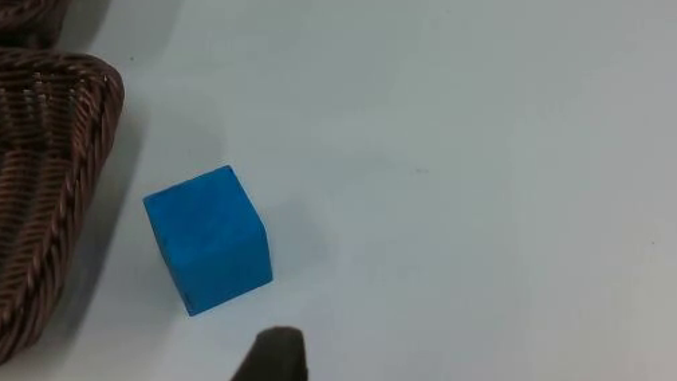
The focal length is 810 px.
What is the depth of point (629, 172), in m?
0.494
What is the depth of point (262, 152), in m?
0.508
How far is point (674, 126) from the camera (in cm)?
51.7
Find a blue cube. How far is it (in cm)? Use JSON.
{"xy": [207, 227], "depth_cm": 41.1}
